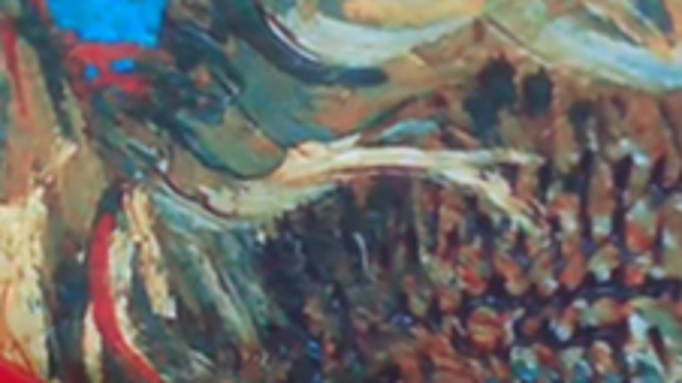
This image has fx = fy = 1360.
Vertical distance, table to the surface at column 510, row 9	0 millimeters
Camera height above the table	312 millimeters
